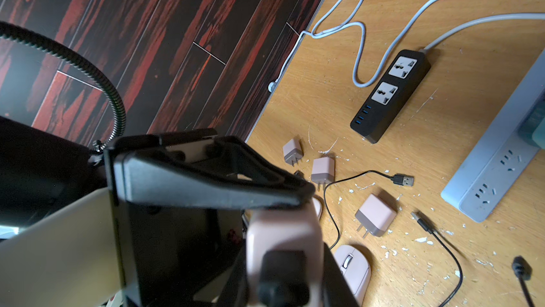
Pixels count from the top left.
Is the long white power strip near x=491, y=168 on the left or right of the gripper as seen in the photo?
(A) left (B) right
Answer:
B
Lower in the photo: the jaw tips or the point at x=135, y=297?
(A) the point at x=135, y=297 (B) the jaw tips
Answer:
A
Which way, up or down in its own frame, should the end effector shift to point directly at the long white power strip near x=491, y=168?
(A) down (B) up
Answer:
A
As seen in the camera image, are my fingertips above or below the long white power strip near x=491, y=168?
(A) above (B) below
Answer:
B
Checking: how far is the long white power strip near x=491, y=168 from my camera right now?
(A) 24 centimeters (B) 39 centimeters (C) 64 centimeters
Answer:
A
